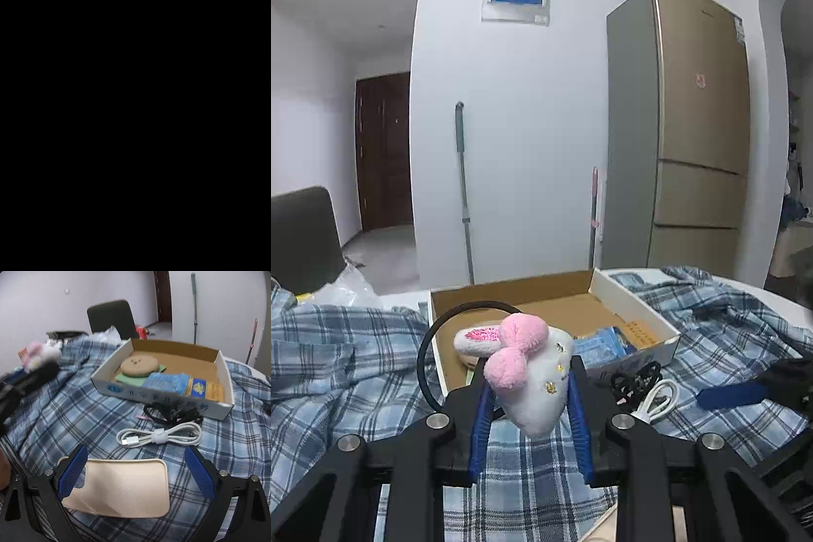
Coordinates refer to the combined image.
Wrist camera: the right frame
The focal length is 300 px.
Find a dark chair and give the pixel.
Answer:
(291, 240)

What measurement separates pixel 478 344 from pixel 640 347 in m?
0.227

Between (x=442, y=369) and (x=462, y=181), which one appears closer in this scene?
(x=442, y=369)

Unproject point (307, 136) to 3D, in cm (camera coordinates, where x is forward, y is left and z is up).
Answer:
(194.6, 214.8, 129.0)

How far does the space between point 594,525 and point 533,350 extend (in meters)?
0.136

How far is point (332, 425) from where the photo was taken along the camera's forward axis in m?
0.193

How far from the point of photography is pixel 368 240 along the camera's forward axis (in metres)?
3.336

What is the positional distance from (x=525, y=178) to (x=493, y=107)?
14.91 inches

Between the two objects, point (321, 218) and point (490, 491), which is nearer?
point (490, 491)

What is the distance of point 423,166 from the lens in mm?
1244

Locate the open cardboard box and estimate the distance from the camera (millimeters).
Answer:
(631, 298), 370 millimeters

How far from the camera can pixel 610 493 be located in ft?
0.544

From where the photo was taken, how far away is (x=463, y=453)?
67mm

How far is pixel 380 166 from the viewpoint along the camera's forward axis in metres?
3.381

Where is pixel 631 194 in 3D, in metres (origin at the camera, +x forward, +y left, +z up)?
(1.244, -0.390, 0.336)

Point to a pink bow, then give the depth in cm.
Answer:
[508, 369], 10.4 cm

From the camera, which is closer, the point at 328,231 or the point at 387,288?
the point at 328,231

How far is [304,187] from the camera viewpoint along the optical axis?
2.013 metres

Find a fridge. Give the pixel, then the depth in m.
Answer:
(701, 127), 0.957 m

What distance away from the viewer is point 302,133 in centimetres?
185.5

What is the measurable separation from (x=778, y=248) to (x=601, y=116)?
1.324 meters
